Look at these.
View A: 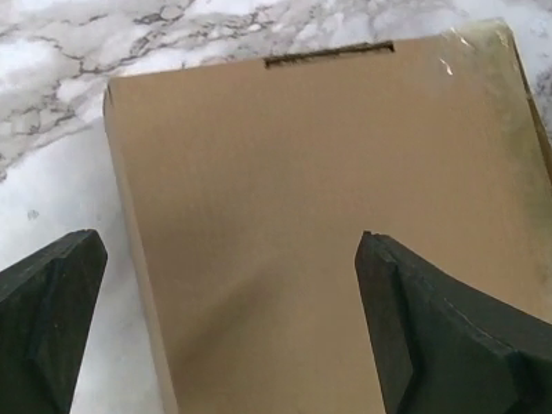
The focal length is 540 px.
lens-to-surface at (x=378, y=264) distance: 0.129 m
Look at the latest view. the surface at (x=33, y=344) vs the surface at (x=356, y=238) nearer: the surface at (x=33, y=344)
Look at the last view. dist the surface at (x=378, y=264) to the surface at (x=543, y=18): 0.290 m
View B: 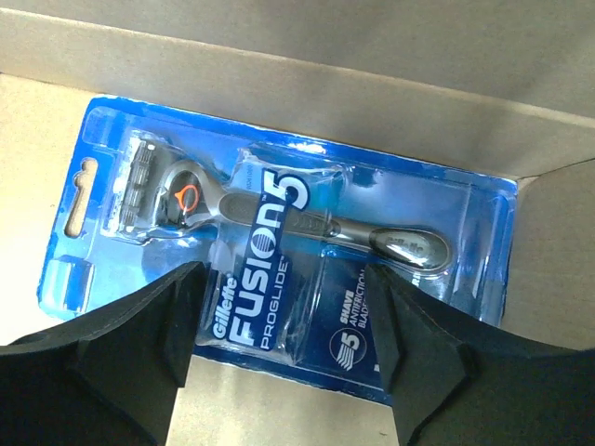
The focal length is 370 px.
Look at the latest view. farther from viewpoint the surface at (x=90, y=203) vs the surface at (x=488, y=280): the surface at (x=90, y=203)
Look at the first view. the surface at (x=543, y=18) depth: 0.342 m
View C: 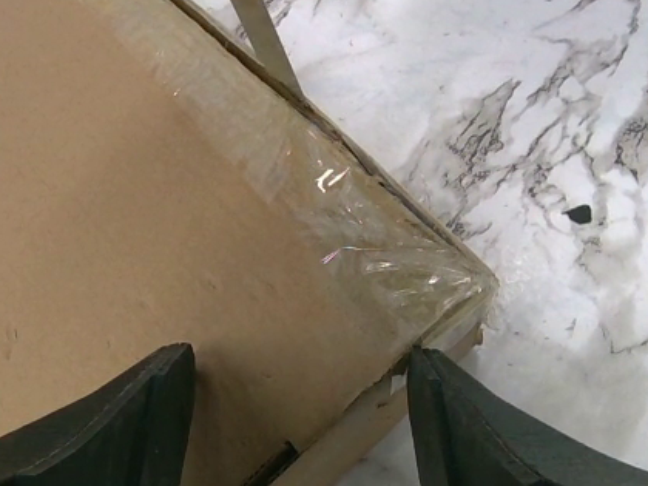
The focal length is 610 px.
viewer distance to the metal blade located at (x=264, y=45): 0.171 m
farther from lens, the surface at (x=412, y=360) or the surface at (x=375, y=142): the surface at (x=375, y=142)
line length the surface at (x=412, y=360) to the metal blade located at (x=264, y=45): 0.094 m
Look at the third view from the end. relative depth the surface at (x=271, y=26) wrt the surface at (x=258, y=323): 0.082 m
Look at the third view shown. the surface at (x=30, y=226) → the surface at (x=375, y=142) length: 0.129 m
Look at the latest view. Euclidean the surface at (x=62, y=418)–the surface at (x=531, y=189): 0.179 m
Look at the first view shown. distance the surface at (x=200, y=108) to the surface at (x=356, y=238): 0.078 m
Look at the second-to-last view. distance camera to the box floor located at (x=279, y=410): 0.161 m
